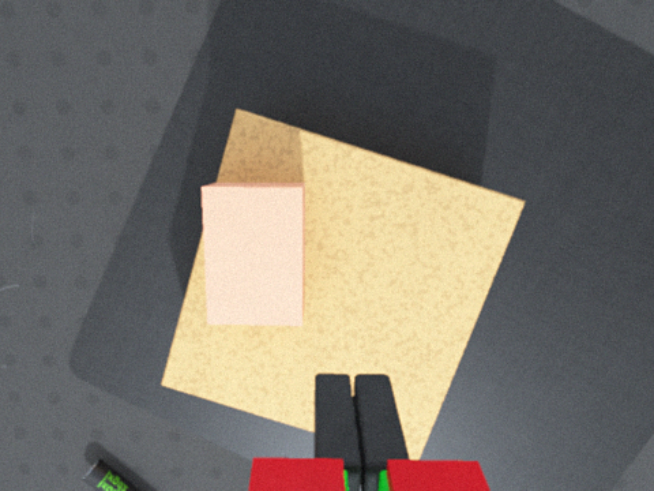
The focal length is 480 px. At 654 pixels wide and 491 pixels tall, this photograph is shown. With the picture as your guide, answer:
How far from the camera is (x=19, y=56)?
0.779 feet

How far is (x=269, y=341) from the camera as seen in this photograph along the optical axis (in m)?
0.207

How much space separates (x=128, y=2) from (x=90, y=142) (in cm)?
7.3

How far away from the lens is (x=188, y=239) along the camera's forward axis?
256mm

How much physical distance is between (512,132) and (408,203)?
3.49 inches

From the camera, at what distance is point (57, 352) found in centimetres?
26.9

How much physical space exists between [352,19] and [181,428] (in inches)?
9.65

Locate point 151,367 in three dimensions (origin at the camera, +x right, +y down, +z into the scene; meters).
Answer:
(-0.102, 0.071, 0.270)

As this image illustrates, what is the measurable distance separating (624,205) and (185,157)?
22.9cm

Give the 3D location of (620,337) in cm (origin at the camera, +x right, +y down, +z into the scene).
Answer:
(15.9, 5.0, 26.8)

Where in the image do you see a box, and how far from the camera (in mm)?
(363, 281), 202 mm

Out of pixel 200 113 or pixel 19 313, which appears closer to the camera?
pixel 200 113

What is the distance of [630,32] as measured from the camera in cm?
23.8

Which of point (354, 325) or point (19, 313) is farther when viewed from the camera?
point (19, 313)

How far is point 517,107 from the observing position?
24.4cm

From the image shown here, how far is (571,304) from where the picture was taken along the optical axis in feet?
0.866

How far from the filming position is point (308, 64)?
0.239 meters

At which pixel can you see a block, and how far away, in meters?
[255,253], 0.175 meters
